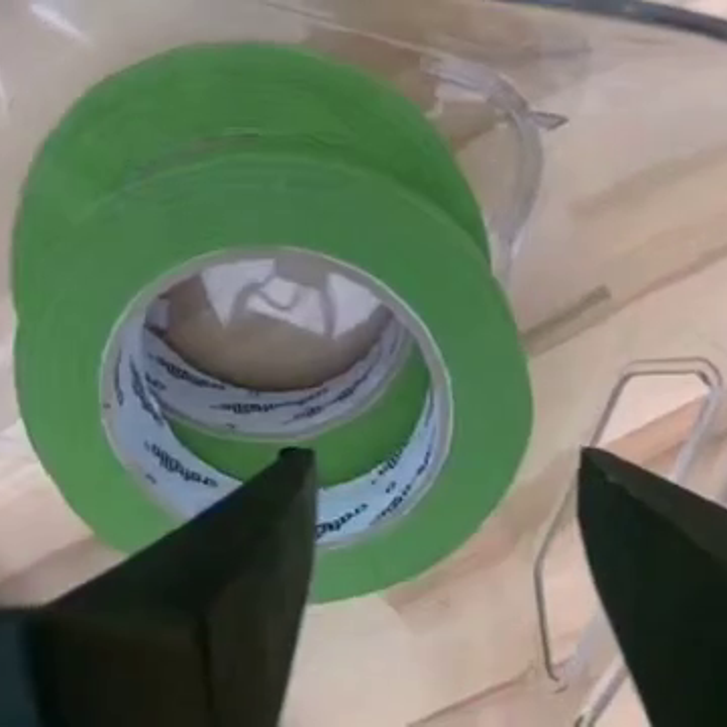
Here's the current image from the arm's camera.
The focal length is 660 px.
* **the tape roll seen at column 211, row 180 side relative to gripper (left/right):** left
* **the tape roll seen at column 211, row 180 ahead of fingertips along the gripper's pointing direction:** 0.039 meters
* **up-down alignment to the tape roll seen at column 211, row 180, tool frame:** up by 0.046 meters
